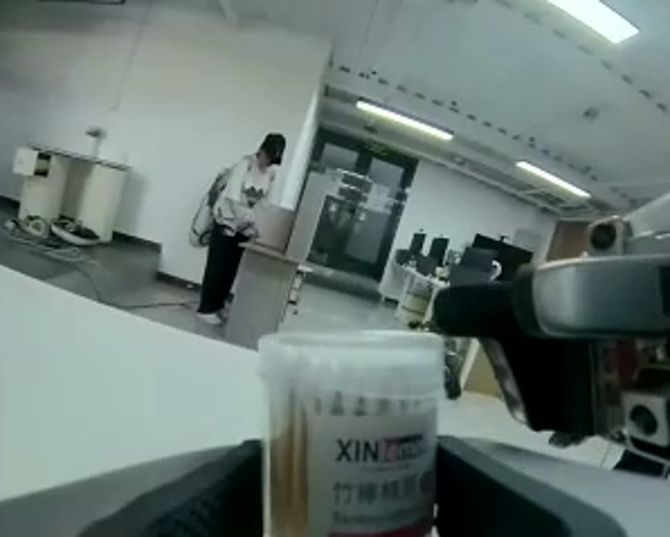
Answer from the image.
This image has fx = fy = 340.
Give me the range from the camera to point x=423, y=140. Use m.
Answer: 4.837 meters.
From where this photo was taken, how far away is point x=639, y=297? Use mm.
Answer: 90 millimeters.
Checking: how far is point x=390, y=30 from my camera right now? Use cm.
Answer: 272.1 centimeters.
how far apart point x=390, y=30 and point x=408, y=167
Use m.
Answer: 2.653 meters.
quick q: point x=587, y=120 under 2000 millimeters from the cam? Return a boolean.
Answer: False
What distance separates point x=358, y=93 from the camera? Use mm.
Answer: 3907 millimeters.
